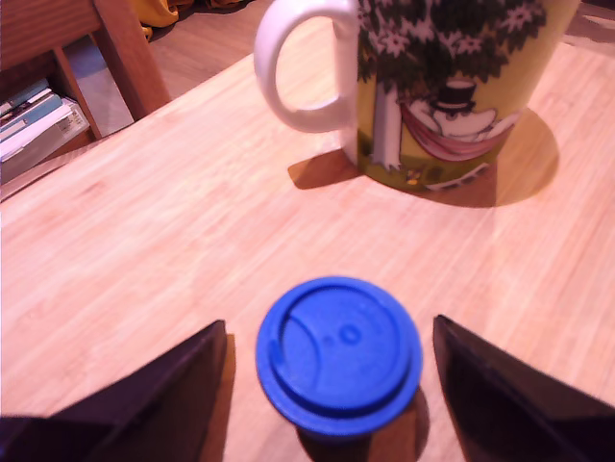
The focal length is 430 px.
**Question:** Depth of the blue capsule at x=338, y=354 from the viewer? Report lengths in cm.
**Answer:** Around 9.3 centimeters

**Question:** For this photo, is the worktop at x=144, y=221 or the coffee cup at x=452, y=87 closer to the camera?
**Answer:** The coffee cup

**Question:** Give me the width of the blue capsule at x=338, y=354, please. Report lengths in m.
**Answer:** Around 0.036 meters

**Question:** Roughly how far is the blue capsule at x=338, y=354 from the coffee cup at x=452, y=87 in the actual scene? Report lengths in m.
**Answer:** Around 0.090 meters

